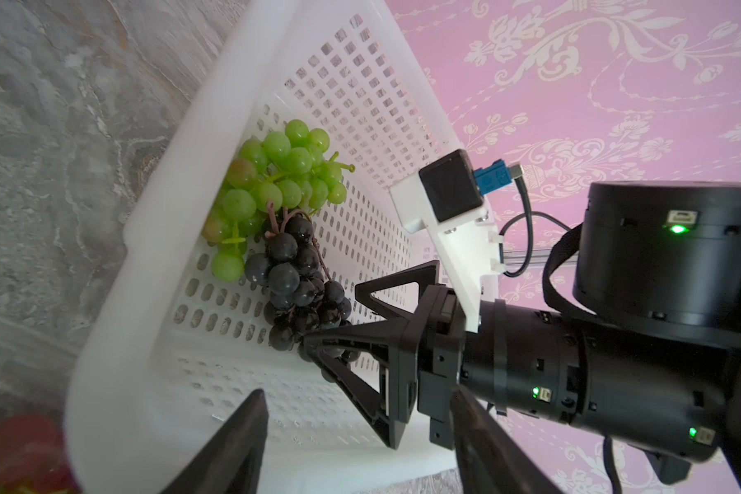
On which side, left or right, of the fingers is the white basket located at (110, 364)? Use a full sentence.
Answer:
For alignment with the white basket located at (110, 364), the direction of travel is left.
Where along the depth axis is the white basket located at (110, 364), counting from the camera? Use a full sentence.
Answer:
Relative to the camera, the white basket located at (110, 364) sits at a depth of 0.067 m.
